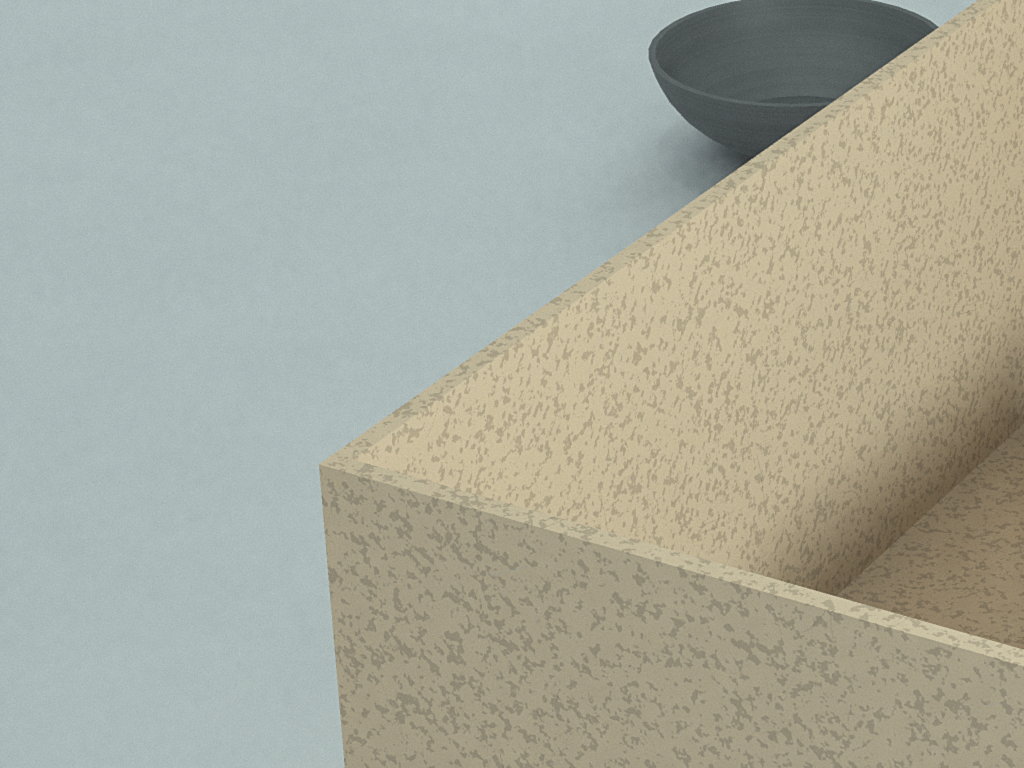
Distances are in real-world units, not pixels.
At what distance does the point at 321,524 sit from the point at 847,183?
235 millimetres

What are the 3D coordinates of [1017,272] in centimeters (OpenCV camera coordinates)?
(17.3, -3.8, 117.6)

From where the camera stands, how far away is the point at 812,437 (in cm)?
107.2

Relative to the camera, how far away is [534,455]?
0.932m

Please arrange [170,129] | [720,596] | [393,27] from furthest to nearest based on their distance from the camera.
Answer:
[393,27], [170,129], [720,596]

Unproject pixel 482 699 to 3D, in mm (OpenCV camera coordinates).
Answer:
(-7, 79, 858)

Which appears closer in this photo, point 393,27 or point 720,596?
point 720,596

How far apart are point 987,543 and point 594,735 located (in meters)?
0.328

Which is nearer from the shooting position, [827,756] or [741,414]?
[827,756]

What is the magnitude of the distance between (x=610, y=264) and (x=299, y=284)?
0.412 metres

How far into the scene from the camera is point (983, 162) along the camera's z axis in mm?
1133

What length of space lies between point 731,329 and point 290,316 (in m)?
0.346

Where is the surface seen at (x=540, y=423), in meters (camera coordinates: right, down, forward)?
(0.008, 0.011, 0.931)

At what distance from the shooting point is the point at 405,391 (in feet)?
4.141

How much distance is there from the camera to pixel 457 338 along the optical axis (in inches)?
51.14

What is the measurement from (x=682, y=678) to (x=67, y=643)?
351 millimetres

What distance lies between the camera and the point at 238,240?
4.555ft

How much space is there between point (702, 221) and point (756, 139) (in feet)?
1.395

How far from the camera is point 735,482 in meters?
1.035

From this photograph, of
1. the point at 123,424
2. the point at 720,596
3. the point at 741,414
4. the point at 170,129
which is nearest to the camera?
the point at 720,596

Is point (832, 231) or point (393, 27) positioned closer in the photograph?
point (832, 231)

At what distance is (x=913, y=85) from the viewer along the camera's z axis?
107.7 cm

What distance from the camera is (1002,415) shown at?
1193 millimetres
